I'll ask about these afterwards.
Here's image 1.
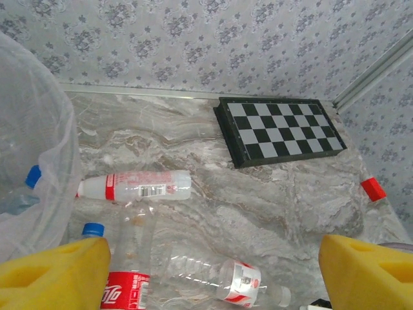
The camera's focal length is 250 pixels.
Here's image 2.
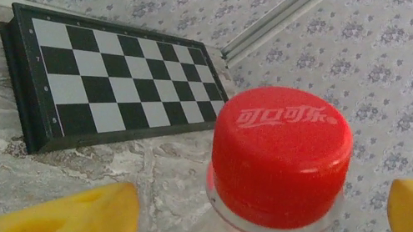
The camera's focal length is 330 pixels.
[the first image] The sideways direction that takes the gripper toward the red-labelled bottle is left.
